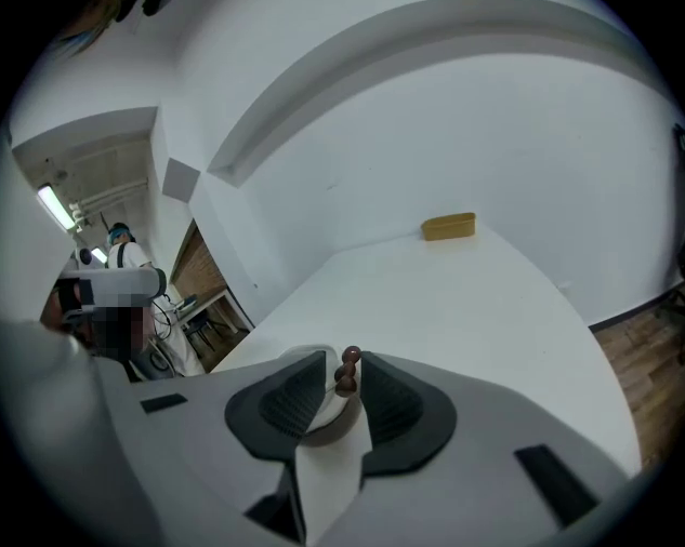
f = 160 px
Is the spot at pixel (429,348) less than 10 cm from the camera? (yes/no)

no

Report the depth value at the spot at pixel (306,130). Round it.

53 cm

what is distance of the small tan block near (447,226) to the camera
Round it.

41 cm

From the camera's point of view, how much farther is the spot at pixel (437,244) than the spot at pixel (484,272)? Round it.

18 cm

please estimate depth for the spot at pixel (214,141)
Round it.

54 cm

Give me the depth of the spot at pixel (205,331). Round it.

235 cm

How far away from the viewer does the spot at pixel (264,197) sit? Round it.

78 cm

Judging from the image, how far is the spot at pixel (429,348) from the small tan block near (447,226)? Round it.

37 cm

